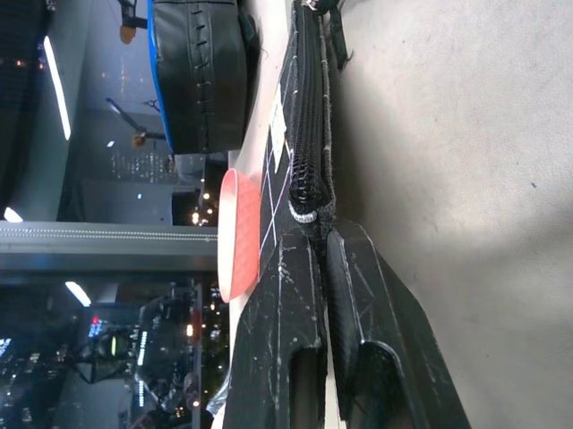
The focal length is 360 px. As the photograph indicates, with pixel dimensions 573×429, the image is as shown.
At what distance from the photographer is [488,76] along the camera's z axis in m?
0.099

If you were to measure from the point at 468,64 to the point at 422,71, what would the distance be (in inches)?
0.93

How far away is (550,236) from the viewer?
79mm

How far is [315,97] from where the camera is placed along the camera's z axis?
0.130 m

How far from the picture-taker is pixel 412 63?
0.442 feet

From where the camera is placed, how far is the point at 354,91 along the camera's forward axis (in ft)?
0.589

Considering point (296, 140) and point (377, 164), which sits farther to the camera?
point (377, 164)

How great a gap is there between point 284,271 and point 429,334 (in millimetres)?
29

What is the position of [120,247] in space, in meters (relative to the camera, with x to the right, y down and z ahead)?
(-0.381, 0.069, 0.798)

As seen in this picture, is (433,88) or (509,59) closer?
(509,59)

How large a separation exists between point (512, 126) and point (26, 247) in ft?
2.979

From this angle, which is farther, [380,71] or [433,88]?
[380,71]

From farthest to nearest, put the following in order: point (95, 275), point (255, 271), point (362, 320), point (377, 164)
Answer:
point (95, 275) > point (255, 271) > point (377, 164) > point (362, 320)

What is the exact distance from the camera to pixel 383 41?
155mm

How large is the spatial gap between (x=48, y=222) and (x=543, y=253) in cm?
91.0

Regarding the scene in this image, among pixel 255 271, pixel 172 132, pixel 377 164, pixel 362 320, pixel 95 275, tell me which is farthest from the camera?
pixel 95 275

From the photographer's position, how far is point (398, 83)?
143mm

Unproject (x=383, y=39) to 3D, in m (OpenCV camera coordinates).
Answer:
(0.043, -0.079, 0.155)

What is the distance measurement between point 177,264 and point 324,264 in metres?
0.842

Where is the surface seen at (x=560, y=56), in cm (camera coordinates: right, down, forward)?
(6.2, -3.7, 7.9)

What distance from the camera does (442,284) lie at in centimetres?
11.2

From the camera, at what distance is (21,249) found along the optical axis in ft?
2.442

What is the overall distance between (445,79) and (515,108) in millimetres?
32
